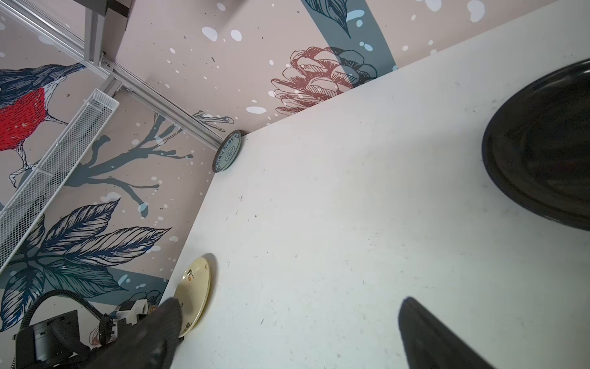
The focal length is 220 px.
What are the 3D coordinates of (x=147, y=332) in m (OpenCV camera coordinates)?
(-0.049, 0.046, 0.073)

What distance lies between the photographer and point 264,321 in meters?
0.341

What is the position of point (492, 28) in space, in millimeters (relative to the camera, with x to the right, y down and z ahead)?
(271, -201, 306)

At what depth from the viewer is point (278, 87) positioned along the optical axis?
20.64 inches

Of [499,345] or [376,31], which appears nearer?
[499,345]

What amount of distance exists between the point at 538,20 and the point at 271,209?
44.5cm

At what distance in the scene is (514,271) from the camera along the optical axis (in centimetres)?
18.8

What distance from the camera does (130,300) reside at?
2.064 feet

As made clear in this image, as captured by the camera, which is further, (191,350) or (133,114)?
(133,114)

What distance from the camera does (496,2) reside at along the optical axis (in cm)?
28.6

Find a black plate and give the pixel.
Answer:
(556, 141)

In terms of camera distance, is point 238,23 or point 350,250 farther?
point 238,23

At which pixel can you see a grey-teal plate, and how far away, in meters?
(228, 151), 0.720 meters

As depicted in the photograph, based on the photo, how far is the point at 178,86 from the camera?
0.626m

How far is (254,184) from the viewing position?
1.759ft

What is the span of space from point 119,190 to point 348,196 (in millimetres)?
653

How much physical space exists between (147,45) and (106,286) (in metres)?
0.602

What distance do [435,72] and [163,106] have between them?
729 mm

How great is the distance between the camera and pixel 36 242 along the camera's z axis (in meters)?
0.511
